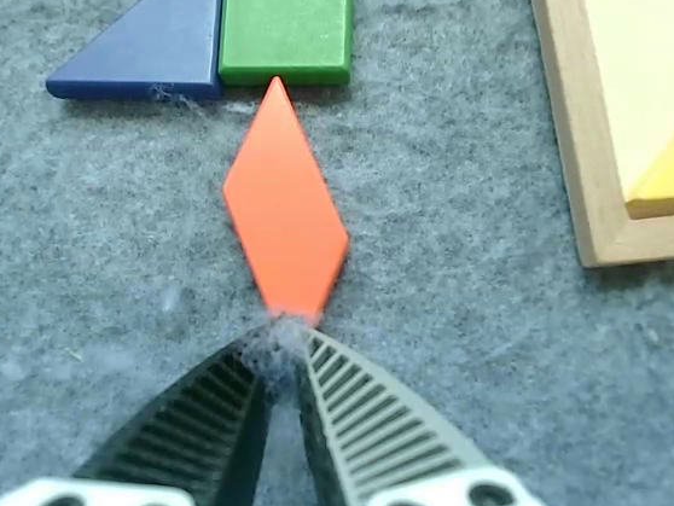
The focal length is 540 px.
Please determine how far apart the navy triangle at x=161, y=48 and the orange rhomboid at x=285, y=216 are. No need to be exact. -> ~2 in
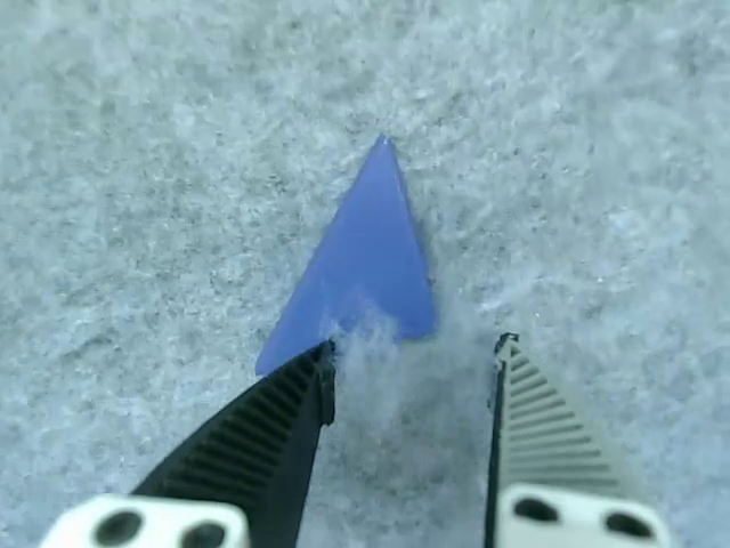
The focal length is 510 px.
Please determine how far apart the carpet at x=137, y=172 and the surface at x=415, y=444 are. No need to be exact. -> ~4 in
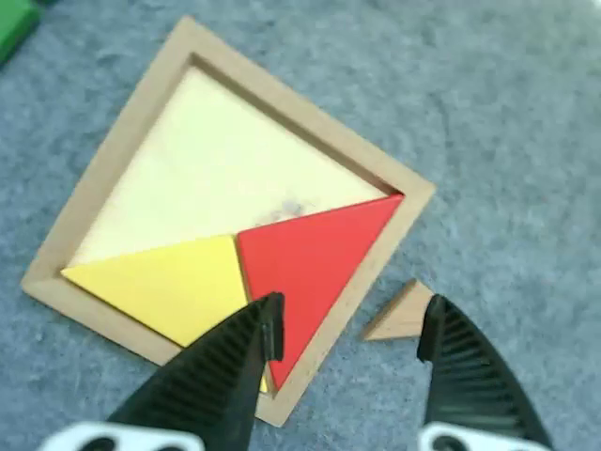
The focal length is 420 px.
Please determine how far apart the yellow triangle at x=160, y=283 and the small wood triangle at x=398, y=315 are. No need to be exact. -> ~4 in
